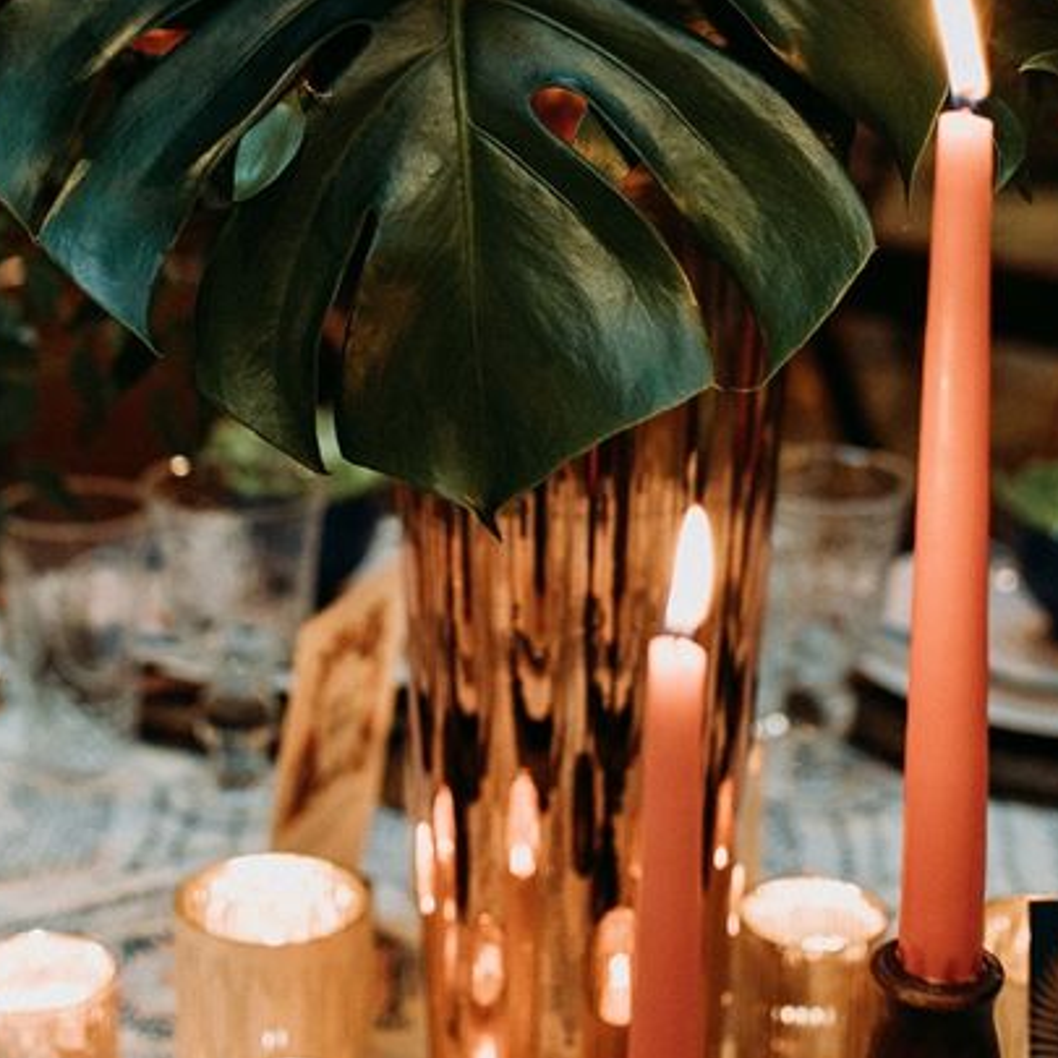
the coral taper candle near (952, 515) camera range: 84.5 cm
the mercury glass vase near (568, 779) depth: 106.6 cm
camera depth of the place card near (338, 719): 124.9 cm
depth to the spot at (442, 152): 95.3 cm
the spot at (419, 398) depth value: 91.9 cm
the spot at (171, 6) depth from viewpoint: 99.9 cm
